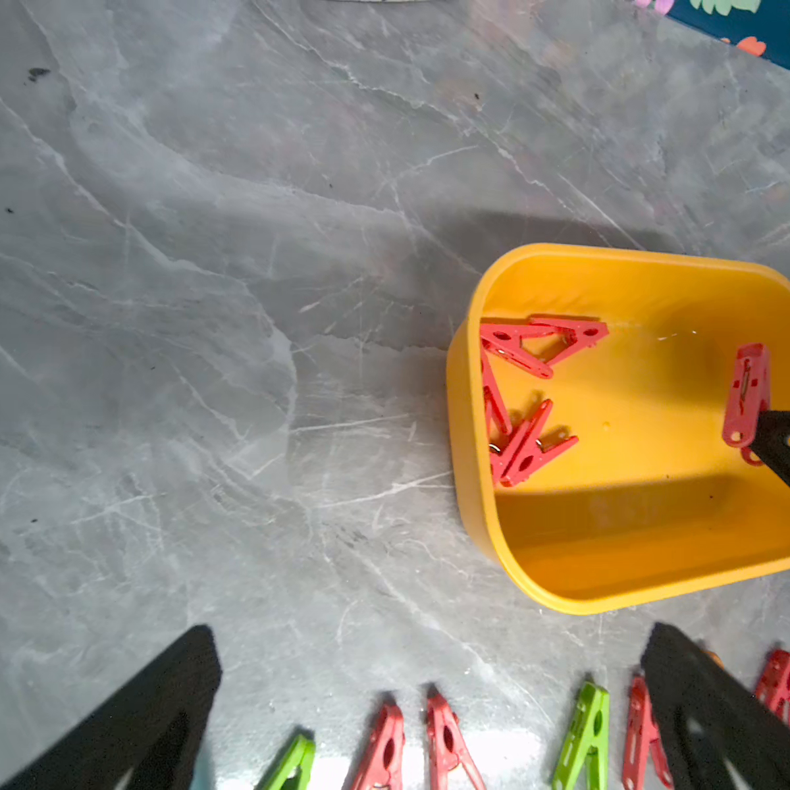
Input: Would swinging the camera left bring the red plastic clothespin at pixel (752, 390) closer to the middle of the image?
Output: no
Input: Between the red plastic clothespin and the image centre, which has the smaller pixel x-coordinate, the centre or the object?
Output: the centre
